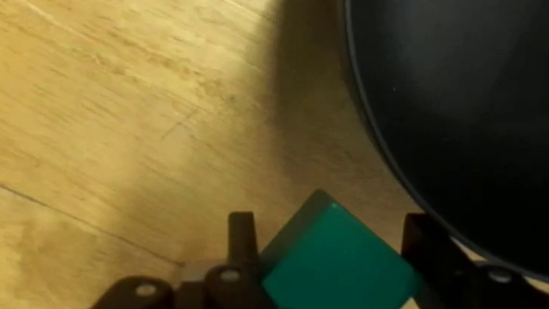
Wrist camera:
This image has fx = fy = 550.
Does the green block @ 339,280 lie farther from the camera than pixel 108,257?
no

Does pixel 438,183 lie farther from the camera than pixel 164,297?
yes

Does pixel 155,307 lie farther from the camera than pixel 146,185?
no

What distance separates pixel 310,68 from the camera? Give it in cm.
around 21.4 centimeters

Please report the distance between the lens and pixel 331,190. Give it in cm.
around 22.2 centimeters

